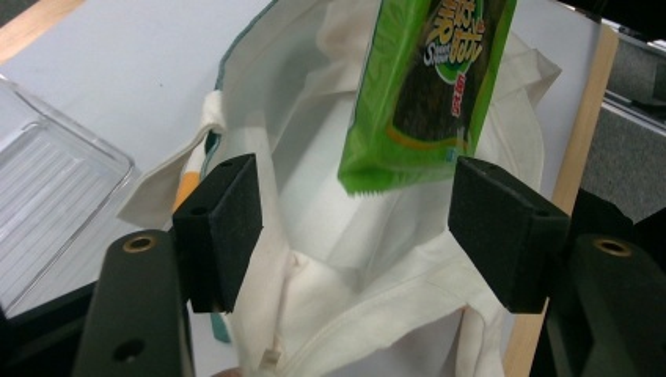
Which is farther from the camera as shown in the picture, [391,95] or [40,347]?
[391,95]

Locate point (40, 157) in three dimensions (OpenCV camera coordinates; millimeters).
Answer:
(-245, -26, 282)

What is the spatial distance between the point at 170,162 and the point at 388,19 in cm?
12.0

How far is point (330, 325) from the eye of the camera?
0.163m

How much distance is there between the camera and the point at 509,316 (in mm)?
284

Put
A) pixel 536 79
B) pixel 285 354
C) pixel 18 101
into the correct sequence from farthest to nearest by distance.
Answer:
pixel 18 101 → pixel 536 79 → pixel 285 354

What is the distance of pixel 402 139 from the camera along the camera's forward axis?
0.527ft

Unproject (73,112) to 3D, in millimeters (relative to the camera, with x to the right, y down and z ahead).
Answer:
(-231, -68, 300)

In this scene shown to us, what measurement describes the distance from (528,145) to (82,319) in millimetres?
256

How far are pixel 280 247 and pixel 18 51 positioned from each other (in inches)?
13.27

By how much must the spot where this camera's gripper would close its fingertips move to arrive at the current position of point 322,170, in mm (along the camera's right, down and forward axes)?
(-14, -12, 195)

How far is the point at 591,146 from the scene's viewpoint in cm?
106.7

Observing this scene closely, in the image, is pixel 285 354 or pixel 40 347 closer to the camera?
pixel 40 347

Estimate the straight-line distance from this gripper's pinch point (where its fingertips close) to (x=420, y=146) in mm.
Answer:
71

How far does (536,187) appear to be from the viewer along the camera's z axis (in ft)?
0.706

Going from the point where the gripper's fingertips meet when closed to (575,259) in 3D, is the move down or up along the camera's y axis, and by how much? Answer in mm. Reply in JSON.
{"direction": "down", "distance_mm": 19}

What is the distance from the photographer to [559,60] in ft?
1.280

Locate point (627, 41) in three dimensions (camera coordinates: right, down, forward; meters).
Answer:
(1.088, -0.544, 1.252)

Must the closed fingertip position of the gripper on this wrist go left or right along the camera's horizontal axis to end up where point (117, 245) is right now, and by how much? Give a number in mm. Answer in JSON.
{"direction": "left", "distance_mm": 50}

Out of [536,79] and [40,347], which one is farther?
[536,79]

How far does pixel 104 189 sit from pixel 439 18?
0.910 ft

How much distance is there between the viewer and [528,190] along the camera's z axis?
85mm

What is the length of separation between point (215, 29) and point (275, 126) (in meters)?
0.162

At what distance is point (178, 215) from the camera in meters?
0.074

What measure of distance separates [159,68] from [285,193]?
17.9 centimetres

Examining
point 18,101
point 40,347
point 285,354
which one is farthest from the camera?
point 18,101

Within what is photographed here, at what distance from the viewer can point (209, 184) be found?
88mm
